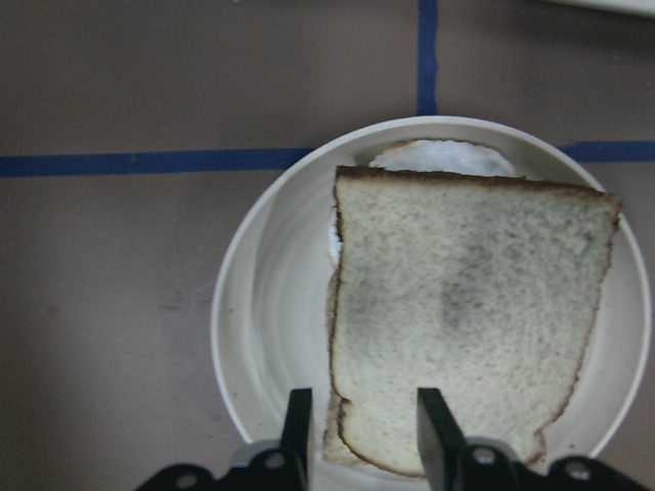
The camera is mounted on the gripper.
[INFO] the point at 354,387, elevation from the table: 4 centimeters
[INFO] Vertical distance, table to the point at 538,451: 4 centimeters
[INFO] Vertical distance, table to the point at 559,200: 5 centimeters
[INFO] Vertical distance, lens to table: 23 centimeters
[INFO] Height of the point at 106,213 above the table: 0 centimeters
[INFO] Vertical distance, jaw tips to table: 8 centimeters
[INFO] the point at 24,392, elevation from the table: 0 centimeters
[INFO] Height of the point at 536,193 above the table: 5 centimeters
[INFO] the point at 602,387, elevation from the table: 2 centimeters
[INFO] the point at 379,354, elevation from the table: 4 centimeters
